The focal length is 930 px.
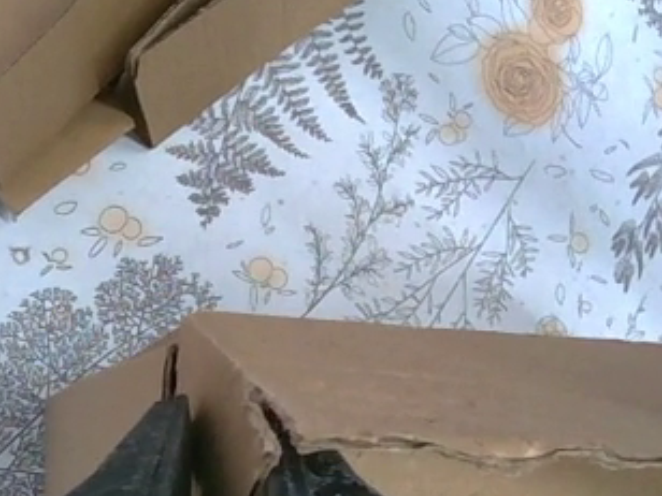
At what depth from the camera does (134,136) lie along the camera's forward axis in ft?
1.147

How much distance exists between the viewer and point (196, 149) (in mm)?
359

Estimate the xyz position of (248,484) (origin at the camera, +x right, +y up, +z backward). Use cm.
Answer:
(-1.1, -3.1, -11.8)

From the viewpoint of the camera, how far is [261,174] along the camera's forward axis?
0.367 metres

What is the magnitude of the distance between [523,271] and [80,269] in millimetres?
189

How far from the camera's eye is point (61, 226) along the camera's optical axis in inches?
13.09

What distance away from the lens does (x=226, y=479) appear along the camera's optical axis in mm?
125

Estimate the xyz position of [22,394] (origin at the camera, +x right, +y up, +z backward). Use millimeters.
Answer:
(-109, -52, -316)

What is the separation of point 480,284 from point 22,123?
0.661 feet

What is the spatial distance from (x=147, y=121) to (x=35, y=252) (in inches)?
2.45

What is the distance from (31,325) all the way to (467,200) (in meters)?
0.189

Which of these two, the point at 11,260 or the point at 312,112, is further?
the point at 312,112

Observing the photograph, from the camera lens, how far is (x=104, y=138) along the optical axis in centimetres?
32.7

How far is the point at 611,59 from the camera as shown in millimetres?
448

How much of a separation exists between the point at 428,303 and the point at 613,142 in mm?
125

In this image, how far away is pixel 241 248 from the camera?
358 mm

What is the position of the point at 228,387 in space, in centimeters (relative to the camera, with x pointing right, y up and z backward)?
(-1.5, -2.1, -13.4)

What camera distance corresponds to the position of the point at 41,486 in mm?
312

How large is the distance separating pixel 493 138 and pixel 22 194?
0.205 metres
